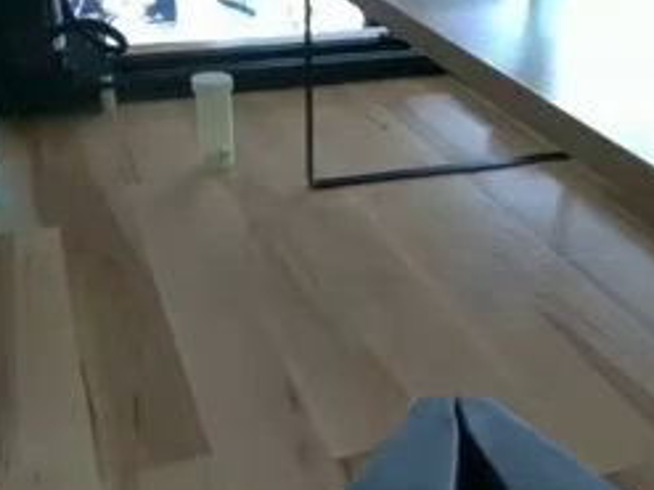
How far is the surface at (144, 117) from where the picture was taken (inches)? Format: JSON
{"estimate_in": 27.5}
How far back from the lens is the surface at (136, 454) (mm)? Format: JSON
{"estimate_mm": 344}
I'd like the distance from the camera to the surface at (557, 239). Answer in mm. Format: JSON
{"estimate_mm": 511}
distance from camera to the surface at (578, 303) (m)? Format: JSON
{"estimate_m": 0.445}
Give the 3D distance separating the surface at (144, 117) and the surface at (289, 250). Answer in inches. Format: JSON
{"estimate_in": 10.1}
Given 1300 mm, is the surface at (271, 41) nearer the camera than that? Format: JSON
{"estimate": true}
